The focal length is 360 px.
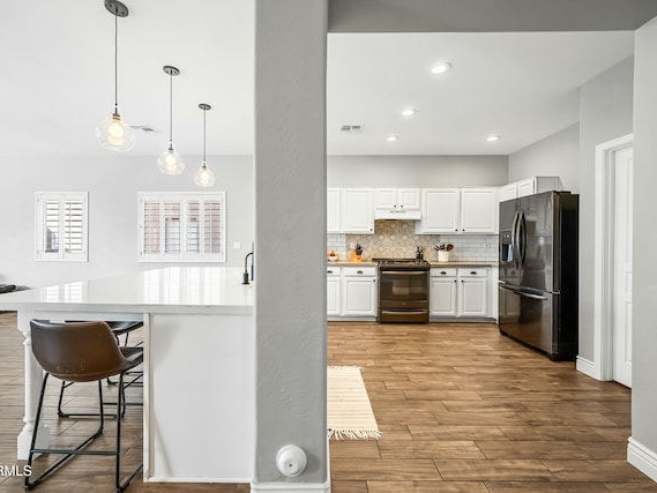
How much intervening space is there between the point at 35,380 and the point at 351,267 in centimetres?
413

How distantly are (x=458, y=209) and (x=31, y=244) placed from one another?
7.17 metres

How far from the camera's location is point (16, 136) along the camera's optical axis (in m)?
4.98

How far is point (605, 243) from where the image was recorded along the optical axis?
10.5 ft

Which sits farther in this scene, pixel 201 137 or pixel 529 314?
pixel 201 137

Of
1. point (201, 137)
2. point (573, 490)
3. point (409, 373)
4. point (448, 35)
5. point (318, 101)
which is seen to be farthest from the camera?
point (201, 137)

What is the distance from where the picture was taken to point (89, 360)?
163 cm

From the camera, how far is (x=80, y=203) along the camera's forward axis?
6066 mm

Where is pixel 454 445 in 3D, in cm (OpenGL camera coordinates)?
(74, -118, -216)

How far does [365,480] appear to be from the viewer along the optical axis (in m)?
1.83

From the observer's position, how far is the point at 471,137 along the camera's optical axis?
5070 millimetres

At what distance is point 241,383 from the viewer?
1.77 meters

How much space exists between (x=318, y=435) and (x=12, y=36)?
3410 millimetres

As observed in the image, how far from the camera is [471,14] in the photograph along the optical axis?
1794 millimetres

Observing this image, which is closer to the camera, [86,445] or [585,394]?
[86,445]

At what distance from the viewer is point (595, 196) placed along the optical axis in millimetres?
3279

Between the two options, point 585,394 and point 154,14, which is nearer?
point 154,14

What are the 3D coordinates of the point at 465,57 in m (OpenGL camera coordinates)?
(1.10, 1.52, -2.93)

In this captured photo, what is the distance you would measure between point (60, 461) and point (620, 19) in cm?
369

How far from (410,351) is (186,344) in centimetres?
286

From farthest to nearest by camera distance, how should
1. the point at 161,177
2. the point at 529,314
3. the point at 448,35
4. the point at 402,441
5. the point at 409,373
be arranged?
the point at 161,177, the point at 529,314, the point at 409,373, the point at 448,35, the point at 402,441

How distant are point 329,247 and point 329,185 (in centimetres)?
105

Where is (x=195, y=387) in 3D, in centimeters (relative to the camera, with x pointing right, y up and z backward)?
(-66, -70, -177)
